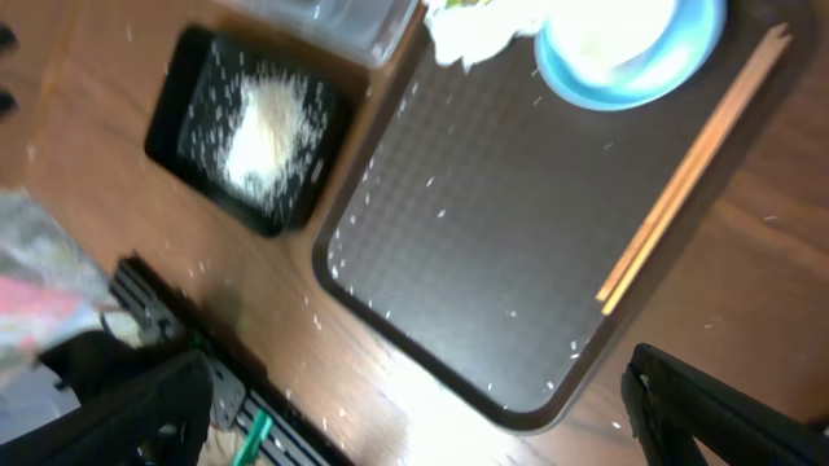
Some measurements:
How much does the wrist need to advance for the fingertips to be even with the black tray near (x=551, y=170)?
Answer: 28.9cm
What left-right shift would put the TCP in line with the black tray near (x=551, y=170)?
Answer: right 12.2cm
My fingers vs the light blue bowl near (x=680, y=51): how far apart, left to right?
Answer: right 19.3cm
how far do I still have to push forward to be even with the light blue bowl near (x=680, y=51)
Answer: 25.6cm
